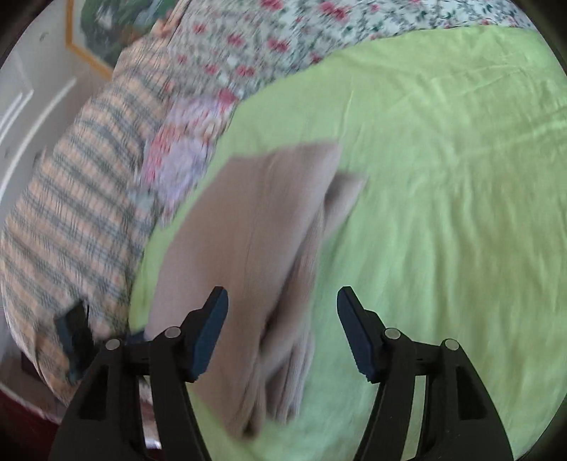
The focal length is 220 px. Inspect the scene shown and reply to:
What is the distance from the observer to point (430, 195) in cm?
15.9

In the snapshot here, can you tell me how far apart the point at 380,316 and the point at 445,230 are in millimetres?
85

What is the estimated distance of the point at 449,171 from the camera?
0.502 feet

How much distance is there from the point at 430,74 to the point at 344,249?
0.261m

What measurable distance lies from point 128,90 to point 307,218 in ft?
2.373

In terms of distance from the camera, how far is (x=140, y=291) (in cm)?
46.0

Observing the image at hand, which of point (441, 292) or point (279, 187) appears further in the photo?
point (279, 187)

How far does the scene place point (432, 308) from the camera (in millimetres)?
118

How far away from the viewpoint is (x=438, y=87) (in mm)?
169

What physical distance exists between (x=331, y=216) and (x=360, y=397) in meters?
0.151

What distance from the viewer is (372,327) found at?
0.078 m

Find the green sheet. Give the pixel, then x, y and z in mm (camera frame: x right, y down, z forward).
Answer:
[442, 177], at (148, -53, 156)

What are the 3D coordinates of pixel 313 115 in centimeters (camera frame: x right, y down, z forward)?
(5.0, -19.1, 30.9)

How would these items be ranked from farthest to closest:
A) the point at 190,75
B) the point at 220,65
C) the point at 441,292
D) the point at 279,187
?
the point at 190,75
the point at 220,65
the point at 279,187
the point at 441,292

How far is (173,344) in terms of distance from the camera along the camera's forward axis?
6.8cm

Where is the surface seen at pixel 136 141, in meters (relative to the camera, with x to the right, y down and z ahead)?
(-0.468, -0.303, 0.546)

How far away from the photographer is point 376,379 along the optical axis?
6.1 centimetres

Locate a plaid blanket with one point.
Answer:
(70, 212)

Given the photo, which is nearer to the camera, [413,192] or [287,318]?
[287,318]
